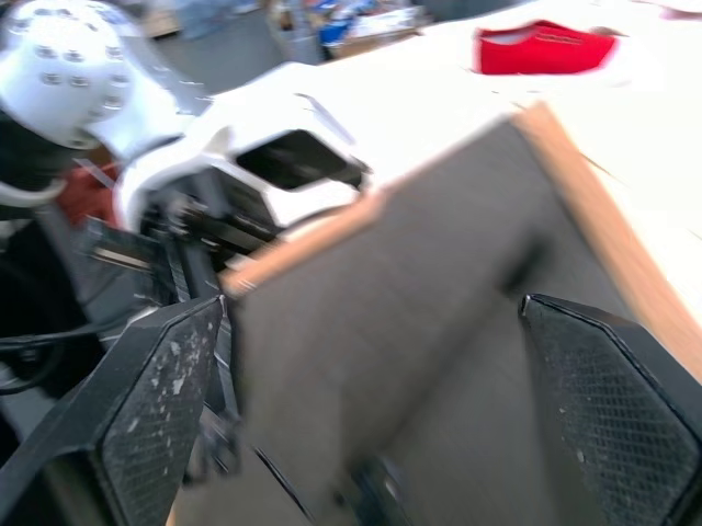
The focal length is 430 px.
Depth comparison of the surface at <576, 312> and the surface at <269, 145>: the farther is the surface at <269, 145>.
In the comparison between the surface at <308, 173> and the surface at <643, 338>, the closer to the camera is the surface at <643, 338>.
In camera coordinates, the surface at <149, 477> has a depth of 6.4 centimeters.
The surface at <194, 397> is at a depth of 8.3 centimeters.
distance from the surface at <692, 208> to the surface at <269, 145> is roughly 29.8 centimeters
